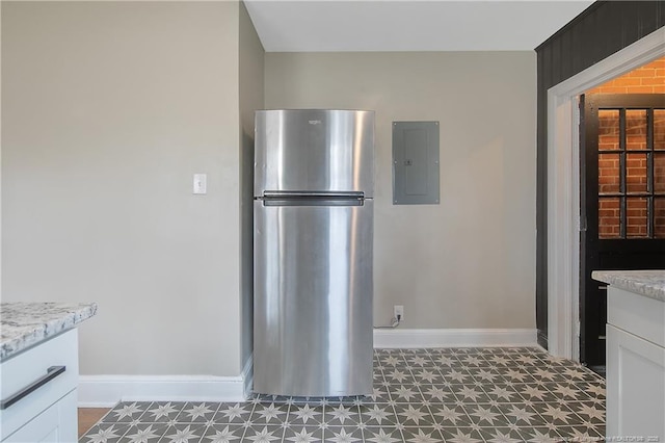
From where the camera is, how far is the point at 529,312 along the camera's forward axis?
2.84 m

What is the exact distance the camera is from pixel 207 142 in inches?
80.4

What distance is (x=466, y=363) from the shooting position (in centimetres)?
251

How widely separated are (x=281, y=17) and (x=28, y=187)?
5.81ft

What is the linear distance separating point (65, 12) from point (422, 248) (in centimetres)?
267

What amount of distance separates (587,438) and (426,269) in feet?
4.50

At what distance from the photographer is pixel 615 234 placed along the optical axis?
2475mm

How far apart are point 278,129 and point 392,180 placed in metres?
1.13

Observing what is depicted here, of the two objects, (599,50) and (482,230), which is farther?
(482,230)

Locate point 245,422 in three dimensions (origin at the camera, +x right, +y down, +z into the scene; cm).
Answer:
(-43, 101, 184)

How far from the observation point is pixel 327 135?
1.97 metres

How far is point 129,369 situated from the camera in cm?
207

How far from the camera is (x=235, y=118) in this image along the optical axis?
6.68 feet

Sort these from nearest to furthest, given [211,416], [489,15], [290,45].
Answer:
[211,416] → [489,15] → [290,45]

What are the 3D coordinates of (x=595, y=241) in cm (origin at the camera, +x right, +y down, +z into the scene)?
(176, 14, 246)

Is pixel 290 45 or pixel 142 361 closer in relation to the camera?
pixel 142 361

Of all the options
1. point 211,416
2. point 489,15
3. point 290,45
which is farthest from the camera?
point 290,45

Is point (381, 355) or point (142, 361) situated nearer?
point (142, 361)

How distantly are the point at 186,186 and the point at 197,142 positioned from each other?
251 millimetres

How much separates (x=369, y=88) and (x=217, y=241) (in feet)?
5.37

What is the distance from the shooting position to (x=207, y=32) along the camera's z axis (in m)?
2.03

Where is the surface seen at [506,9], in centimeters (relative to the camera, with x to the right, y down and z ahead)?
(105, -128, 222)

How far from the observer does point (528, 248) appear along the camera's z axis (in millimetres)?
2826
